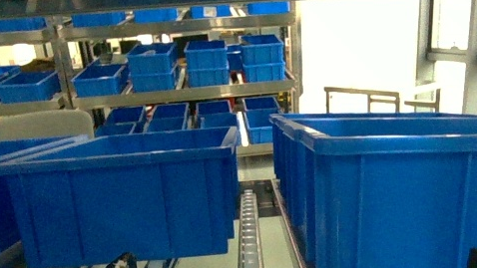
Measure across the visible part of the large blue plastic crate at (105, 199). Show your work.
Physical size ≈ 32.6 cm
Edges: (15, 208), (235, 188)
Size in pixels = sqrt((235 - 15)^2 + (208 - 188)^2) = 221 px
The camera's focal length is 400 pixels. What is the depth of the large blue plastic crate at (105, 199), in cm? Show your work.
Distance from the camera = focal length * physical size / size in pixels = 400 * 32.6 / 221 = 59.0 cm
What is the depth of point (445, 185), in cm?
37.6
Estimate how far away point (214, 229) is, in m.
0.628
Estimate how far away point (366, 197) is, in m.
0.373
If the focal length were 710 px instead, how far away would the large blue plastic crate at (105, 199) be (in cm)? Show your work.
Distance from the camera = focal length * physical size / size in pixels = 710 * 32.6 / 221 = 104.7 cm
